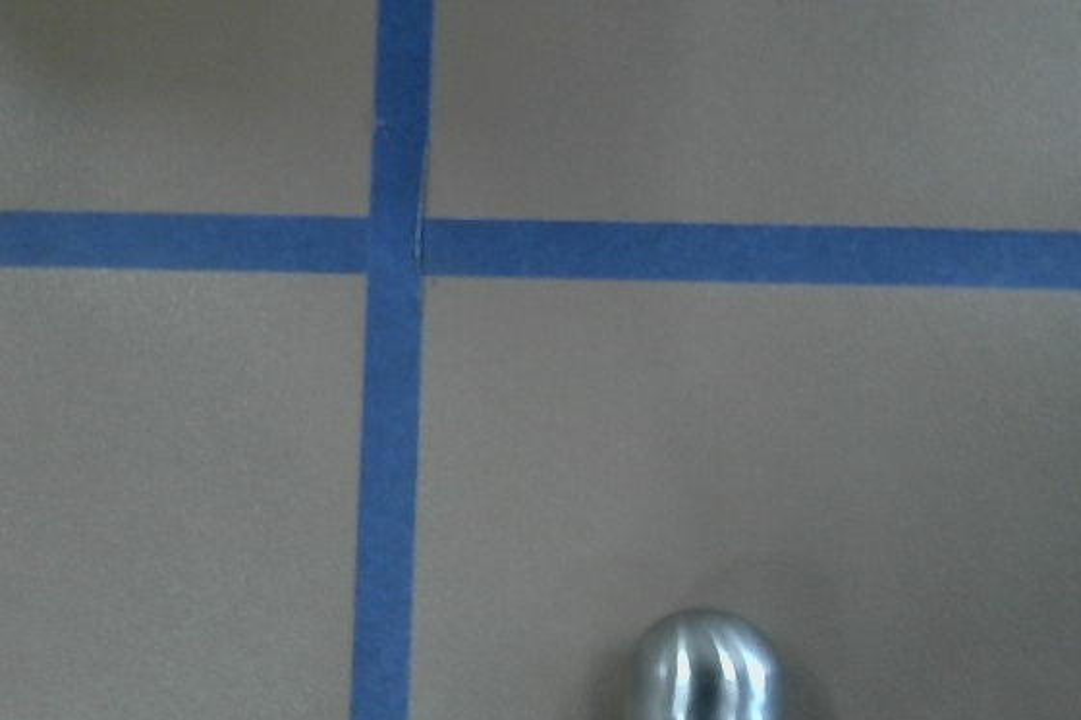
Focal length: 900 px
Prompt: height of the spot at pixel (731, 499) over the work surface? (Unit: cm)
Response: The spot at pixel (731, 499) is 0.0 centimetres above the work surface.

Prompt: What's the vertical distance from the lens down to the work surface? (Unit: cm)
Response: The lens's height over the work surface is 15.3 centimetres.

